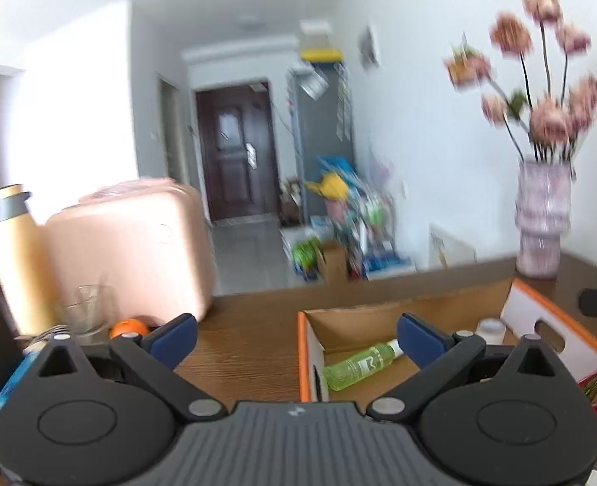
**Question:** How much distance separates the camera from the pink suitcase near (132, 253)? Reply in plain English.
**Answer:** I'd estimate 44.8 centimetres.

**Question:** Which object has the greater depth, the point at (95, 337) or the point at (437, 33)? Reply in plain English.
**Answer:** That's the point at (437, 33).

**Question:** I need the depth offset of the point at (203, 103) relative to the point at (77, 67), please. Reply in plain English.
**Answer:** The gap is 226.1 centimetres.

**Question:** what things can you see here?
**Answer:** cardboard box, green bottle, pink case, gold flask, glass, vase of flowers, table, door

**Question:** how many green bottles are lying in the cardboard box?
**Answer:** there is one green bottle in the box.

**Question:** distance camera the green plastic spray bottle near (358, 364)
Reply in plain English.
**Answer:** Roughly 34.3 centimetres.

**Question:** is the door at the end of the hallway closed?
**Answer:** yes, it's closed

